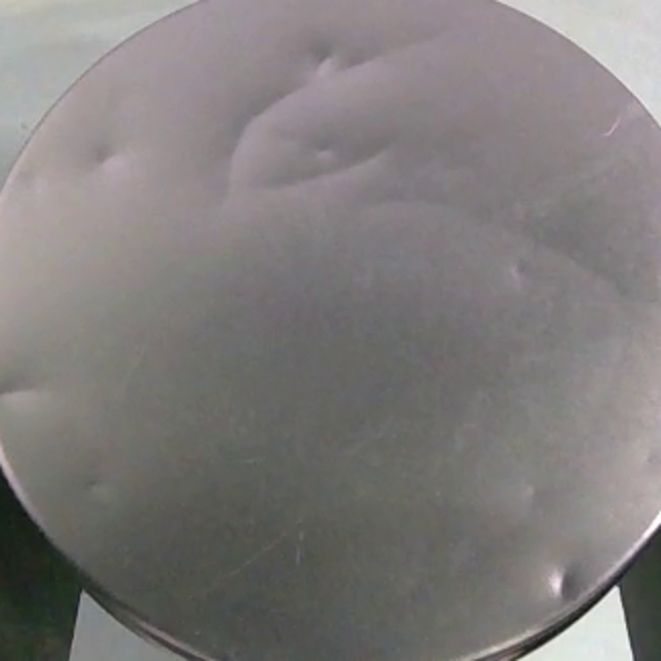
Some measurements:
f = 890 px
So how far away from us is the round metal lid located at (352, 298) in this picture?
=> About 3.7 inches from the camera.
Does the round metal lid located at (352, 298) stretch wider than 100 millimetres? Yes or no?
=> No
